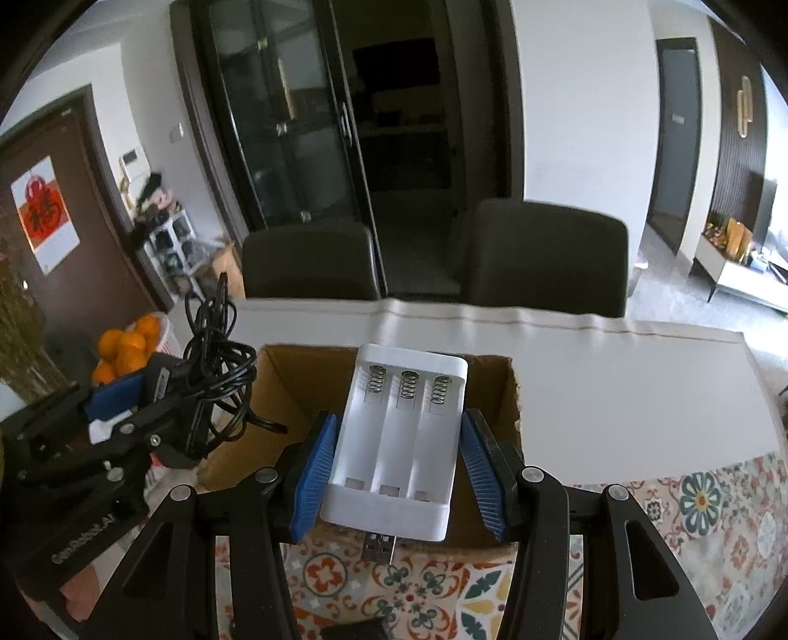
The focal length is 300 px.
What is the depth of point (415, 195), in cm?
287.5
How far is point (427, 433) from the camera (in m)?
0.111
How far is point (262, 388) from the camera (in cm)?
27.2
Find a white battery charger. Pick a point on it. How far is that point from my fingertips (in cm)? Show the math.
Where the fingertips would meet: pixel (400, 422), depth ≈ 12.9 cm
White battery charger: pixel (399, 433), depth ≈ 11.1 cm
Ahead = object depth − fingertip depth = 11.1 − 12.9 = -1.8 cm
Right of the fingertips ≈ -0.1 cm
Down from the fingertips ≈ -0.1 cm
Straight-line distance = √(ahead² + right² + down²) = √((-1.8)² + (-0.1)² + (-0.1)²) = 1.8 cm
